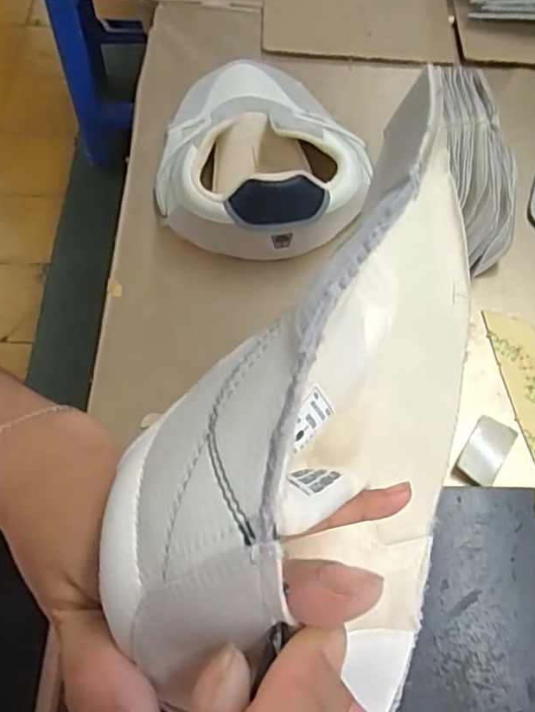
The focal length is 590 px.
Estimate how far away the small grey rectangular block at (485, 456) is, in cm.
44.8
